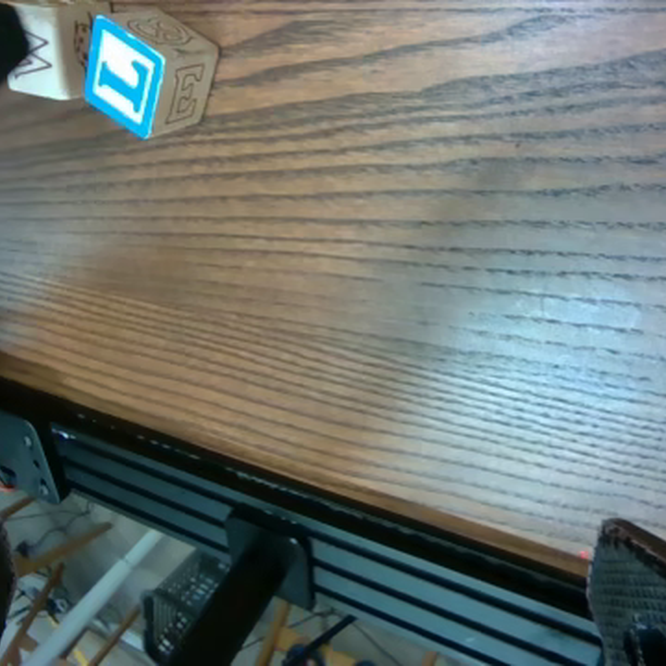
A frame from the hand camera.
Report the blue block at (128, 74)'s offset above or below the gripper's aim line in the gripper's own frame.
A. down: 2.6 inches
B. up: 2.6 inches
B
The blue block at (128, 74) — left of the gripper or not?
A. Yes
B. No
A
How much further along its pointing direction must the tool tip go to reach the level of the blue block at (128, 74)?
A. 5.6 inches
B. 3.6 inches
A
